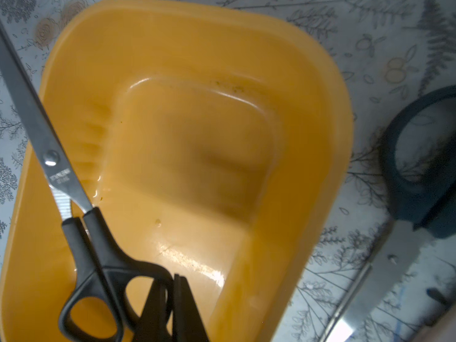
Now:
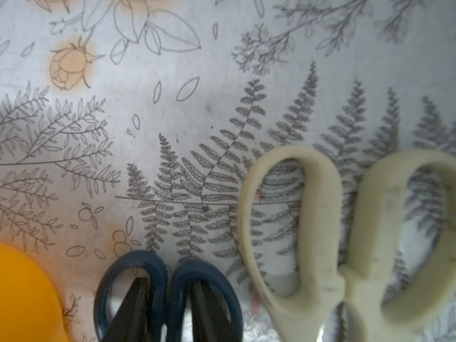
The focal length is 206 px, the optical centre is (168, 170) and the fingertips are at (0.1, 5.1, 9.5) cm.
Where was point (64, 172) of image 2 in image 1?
[352, 8]
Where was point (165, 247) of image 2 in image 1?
[448, 73]
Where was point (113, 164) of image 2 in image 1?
out of view
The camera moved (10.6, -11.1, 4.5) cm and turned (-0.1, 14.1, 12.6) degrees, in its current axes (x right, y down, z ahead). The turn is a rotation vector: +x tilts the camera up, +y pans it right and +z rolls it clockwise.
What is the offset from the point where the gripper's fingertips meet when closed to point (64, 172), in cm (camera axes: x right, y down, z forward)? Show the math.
Match in image 1: (352, 8)
Lens distortion: small
With the camera's turn undone = (352, 8) rotated by (0.1, -14.1, -12.6) degrees = (245, 4)
Shift in x = 245 - 64 = 181 px
Pixels from centre = 245 - 168 = 77 px
Depth = (focal length × move right - pixels from centre × move ahead) / shift = (206 × 10.6 - 77 × 4.5) / 181 = (2183.6 - 346.5) / 181 = 1837.1 / 181 = 10.1 cm
Right of the camera = (x - centre x) × depth / focal length = (64 - 168) × 10.1 / 206 = -5.1 cm
Down from the camera = (y - centre y) × depth / focal length = (172 - 170) × 10.1 / 206 = 0.1 cm
Offset = (right, down, depth) - fingertips = (-5.1, 0.1, 10.1) - (0.1, 5.1, 9.5) = (-5.2, -5.0, 0.6) cm
Between the fingers? no
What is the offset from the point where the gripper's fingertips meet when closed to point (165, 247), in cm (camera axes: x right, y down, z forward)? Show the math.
Match in image 1: (448, 73)
Lens distortion: small
With the camera's turn undone = (448, 73) rotated by (0.1, -14.1, -12.6) degrees = (319, 53)
Shift in y = 53 - 247 = -194 px
Pixels from centre = 53 - 170 = -117 px
Depth = (focal length × move down - pixels from centre × move ahead) / shift = (206 × (-11.1) - (-117) × 4.5) / (-194) = (-2286.6 - (-526.5)) / (-194) = -1760.1 / (-194) = 9.1 cm
Right of the camera ≈ -0.1 cm
Down from the camera ≈ 3.1 cm
Offset = (right, down, depth) - fingertips = (-0.1, 3.1, 9.1) - (0.1, 5.1, 9.5) = (-0.2, -2.0, -0.4) cm
Between the fingers? no
